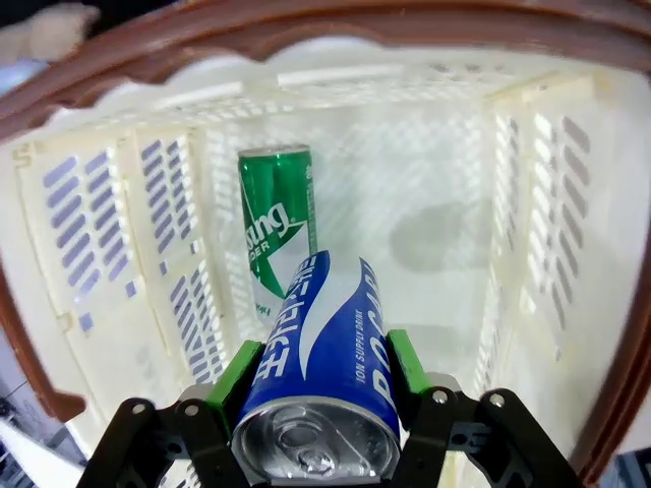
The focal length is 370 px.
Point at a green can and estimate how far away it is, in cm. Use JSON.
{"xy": [277, 183], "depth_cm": 23.3}
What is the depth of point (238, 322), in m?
0.342
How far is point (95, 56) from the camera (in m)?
0.069
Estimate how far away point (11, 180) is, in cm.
12.3
